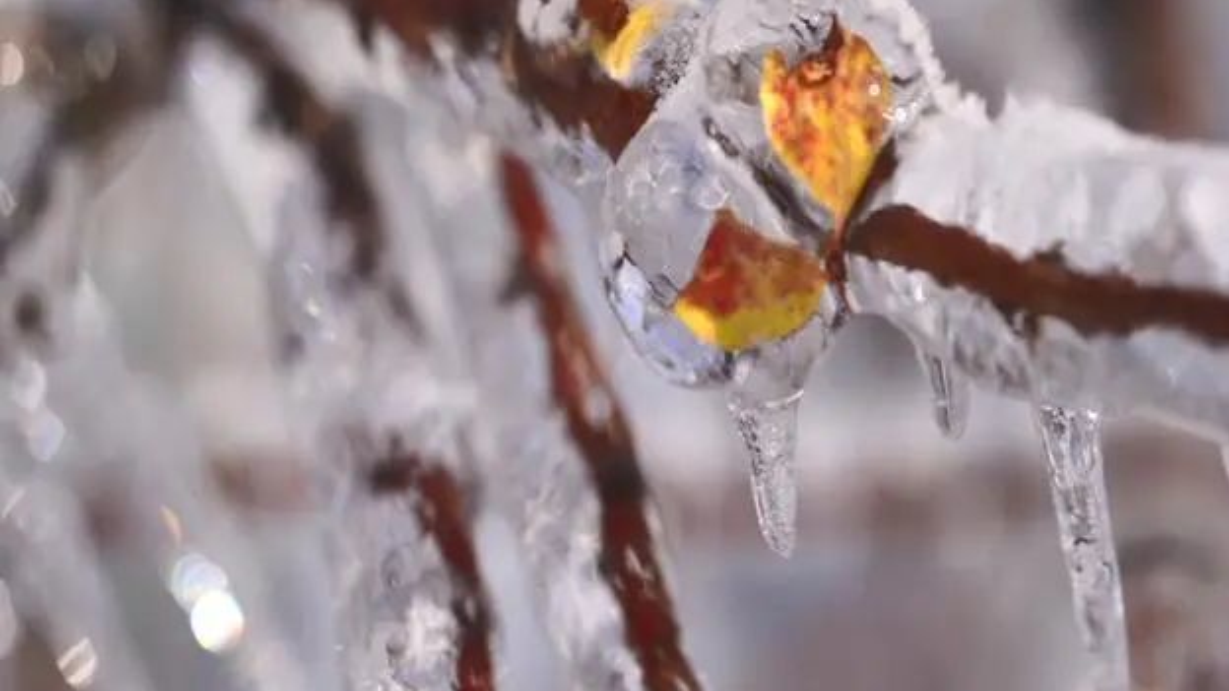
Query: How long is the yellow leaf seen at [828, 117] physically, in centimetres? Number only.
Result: 1.3
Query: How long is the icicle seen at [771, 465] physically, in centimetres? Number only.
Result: 1.1
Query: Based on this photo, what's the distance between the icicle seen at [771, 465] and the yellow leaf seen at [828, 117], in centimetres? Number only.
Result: 3.2
